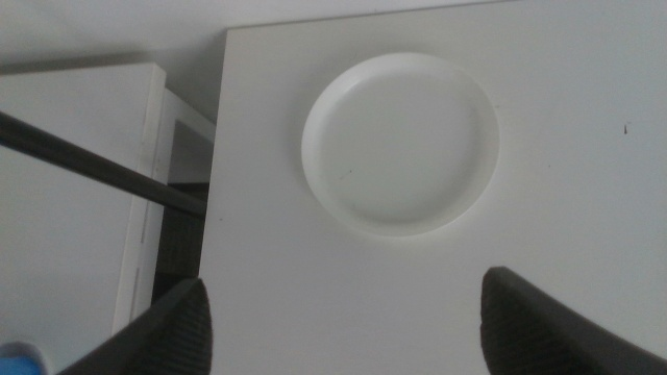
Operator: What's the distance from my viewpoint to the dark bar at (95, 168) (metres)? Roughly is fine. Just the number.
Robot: 0.34
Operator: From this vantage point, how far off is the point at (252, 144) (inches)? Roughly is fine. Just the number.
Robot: 20
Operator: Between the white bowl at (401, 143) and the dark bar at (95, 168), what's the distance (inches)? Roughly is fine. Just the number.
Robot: 10
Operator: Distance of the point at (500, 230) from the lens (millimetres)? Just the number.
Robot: 416
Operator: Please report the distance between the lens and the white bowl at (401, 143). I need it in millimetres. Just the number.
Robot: 460
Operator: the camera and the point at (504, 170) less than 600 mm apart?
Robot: yes
